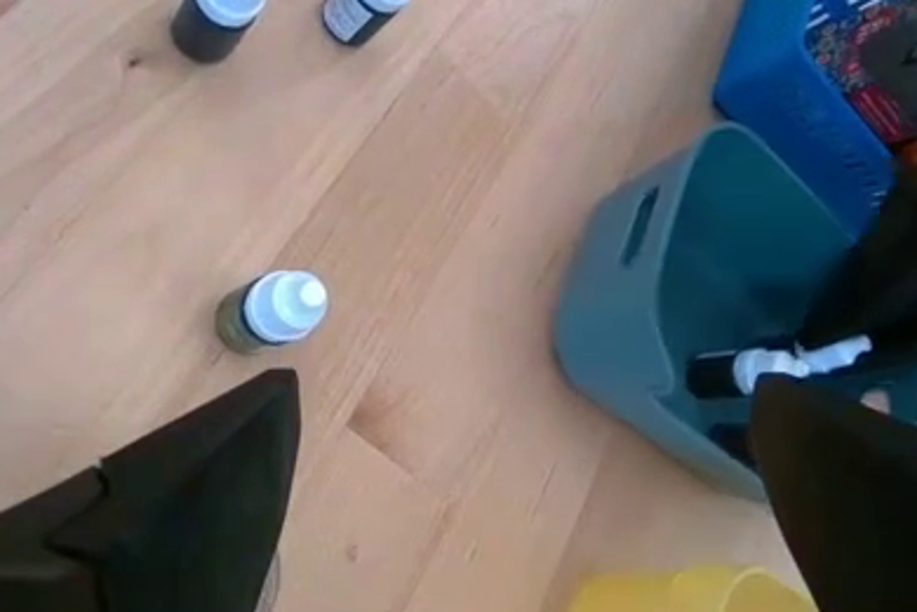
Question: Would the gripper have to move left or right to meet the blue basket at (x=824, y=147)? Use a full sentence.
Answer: Aligning the TCP with the blue basket at (x=824, y=147) requires a shift to the right.

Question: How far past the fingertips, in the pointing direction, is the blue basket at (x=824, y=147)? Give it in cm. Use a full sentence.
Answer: Along where the gripper points, the separation between its tips and the blue basket at (x=824, y=147) is 25 cm.

